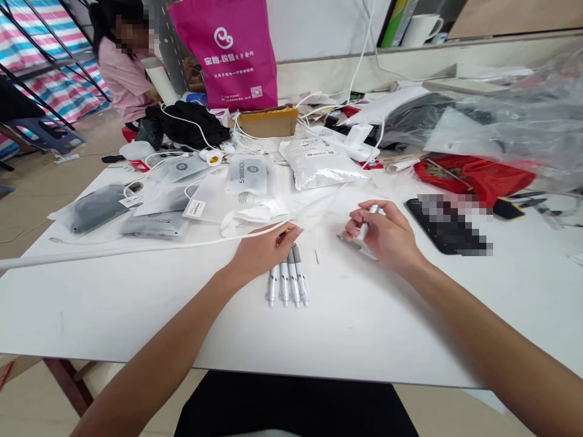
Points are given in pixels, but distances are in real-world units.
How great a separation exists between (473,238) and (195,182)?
0.623 m

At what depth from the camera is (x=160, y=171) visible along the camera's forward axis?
0.501m

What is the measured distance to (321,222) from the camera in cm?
42.7

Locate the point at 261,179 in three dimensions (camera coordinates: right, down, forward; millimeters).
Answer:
(-79, -131, 476)

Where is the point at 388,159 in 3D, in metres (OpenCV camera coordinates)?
(0.262, -0.216, 0.574)

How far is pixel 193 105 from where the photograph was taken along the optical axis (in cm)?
57.8

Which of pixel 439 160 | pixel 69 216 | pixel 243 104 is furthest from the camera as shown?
pixel 243 104

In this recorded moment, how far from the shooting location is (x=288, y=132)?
2.138 feet

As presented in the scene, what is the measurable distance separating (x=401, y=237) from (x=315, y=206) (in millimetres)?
209

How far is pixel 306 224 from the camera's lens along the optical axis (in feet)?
1.386

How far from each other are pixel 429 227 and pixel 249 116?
61.8 centimetres

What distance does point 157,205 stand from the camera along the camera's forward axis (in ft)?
1.357

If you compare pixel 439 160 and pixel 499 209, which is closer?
pixel 499 209

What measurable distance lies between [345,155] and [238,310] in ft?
1.649

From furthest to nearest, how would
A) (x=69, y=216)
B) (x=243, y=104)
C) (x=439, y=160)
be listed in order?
(x=243, y=104)
(x=439, y=160)
(x=69, y=216)

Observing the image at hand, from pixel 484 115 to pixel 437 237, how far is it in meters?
0.466

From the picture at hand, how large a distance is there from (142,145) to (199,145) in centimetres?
15.7

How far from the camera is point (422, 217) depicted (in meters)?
0.463

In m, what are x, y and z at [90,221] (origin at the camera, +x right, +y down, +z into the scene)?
(-0.464, 0.009, 0.377)

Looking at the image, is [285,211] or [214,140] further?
[214,140]

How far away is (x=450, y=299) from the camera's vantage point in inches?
10.80

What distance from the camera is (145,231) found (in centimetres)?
36.7

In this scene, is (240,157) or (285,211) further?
(240,157)
